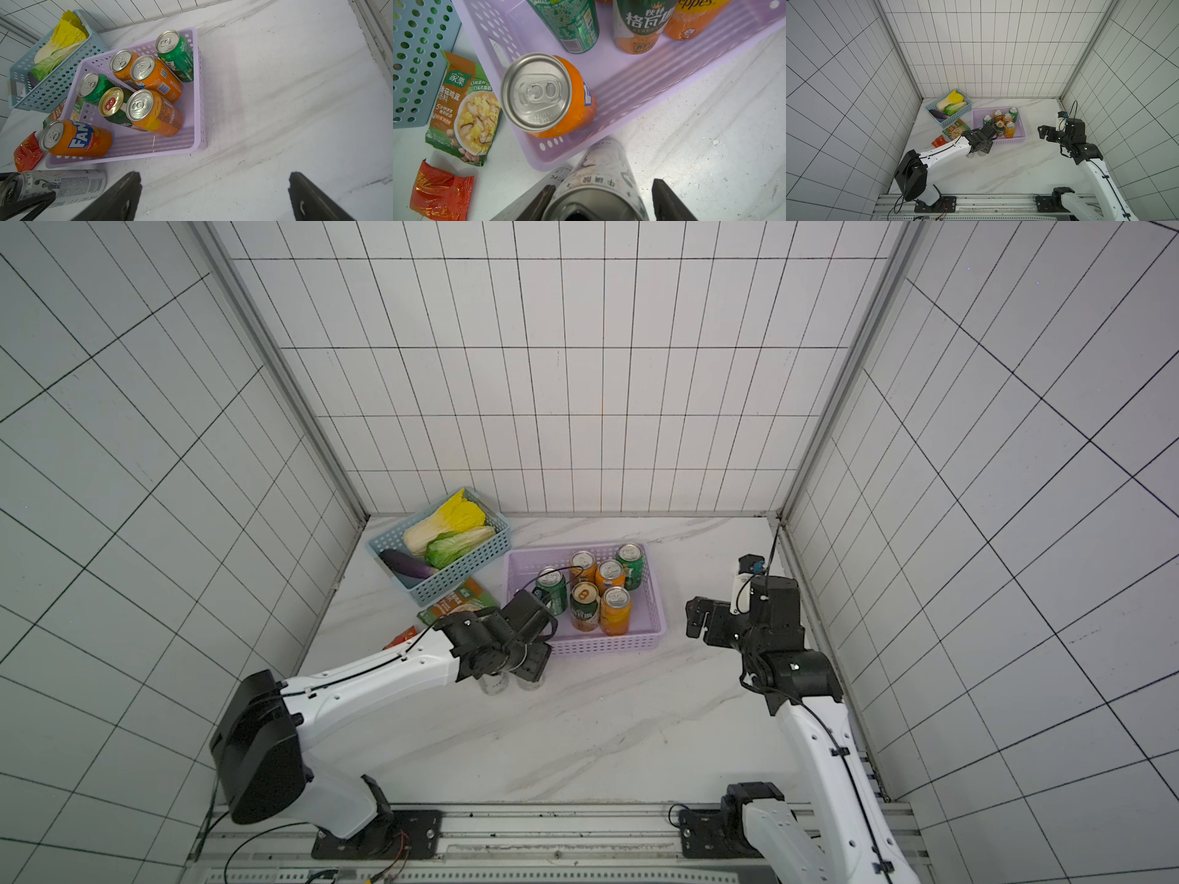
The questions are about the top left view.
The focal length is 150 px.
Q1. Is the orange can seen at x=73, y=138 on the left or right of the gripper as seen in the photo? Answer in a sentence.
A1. Pretty sure it's left.

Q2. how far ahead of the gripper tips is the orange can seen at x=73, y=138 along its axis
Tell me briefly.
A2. Still 0.167 metres.

